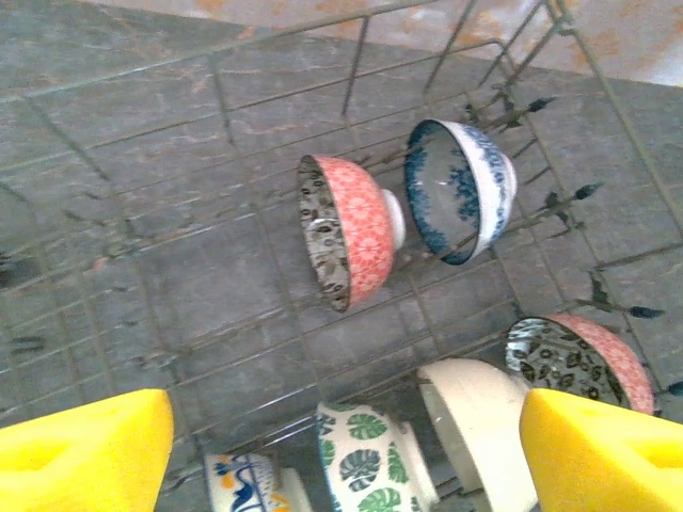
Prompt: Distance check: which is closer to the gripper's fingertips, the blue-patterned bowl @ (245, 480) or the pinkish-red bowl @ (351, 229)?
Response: pinkish-red bowl

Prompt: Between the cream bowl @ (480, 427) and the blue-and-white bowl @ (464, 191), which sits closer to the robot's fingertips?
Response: cream bowl

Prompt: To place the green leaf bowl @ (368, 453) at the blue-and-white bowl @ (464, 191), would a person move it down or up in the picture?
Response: up

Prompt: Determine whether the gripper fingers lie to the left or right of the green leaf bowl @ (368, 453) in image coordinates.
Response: left

